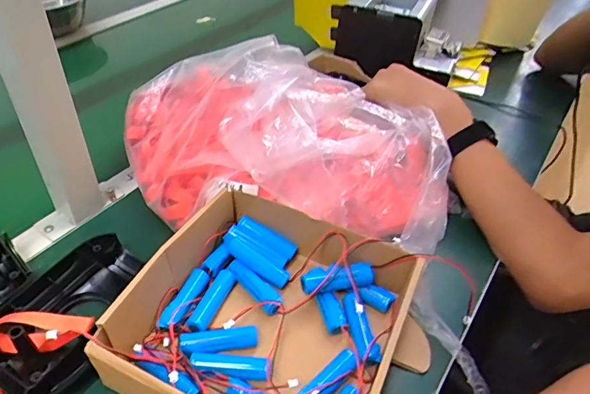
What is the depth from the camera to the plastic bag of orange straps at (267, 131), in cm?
51.5
